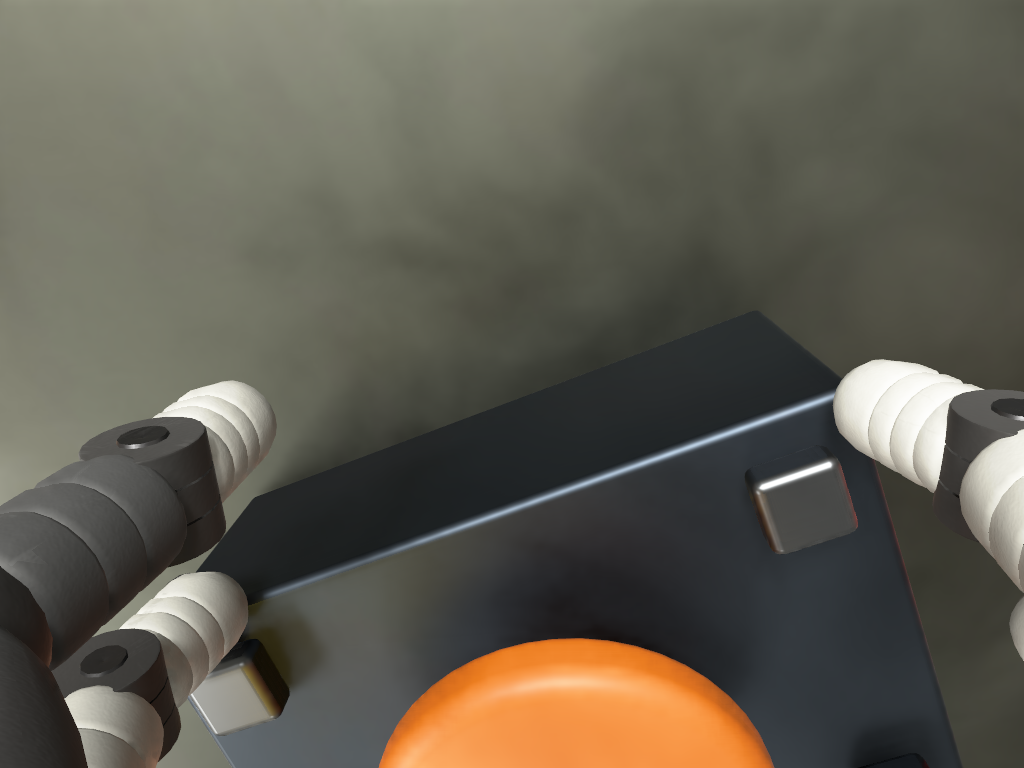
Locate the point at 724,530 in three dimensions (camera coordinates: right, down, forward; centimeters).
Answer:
(3.8, 2.6, 13.7)

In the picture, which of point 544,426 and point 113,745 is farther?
point 544,426

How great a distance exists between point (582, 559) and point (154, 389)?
0.404ft

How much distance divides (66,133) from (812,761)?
21.2 cm

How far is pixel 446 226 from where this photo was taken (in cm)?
18.2

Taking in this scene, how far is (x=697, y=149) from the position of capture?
174 mm

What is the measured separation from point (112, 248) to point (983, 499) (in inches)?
7.32

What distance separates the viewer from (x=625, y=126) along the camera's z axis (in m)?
0.17

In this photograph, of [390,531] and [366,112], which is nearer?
[390,531]

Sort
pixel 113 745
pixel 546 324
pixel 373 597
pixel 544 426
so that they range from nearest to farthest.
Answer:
pixel 113 745
pixel 373 597
pixel 544 426
pixel 546 324

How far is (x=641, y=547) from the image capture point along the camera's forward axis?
0.14 meters

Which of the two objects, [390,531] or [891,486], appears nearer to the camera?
[390,531]

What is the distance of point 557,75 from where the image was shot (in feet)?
0.56

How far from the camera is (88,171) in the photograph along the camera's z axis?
180mm

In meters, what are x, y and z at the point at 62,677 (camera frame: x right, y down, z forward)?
(-0.067, 0.044, 0.115)

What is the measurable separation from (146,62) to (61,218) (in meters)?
0.04

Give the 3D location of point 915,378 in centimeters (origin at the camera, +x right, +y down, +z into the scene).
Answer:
(5.9, -0.1, 11.3)

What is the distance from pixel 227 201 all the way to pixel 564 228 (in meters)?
0.08

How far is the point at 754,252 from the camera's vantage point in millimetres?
181

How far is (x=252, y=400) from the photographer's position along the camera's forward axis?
12.5 centimetres

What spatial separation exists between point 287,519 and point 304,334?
0.05m

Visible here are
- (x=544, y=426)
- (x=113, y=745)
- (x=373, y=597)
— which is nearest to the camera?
(x=113, y=745)

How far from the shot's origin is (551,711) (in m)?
0.12
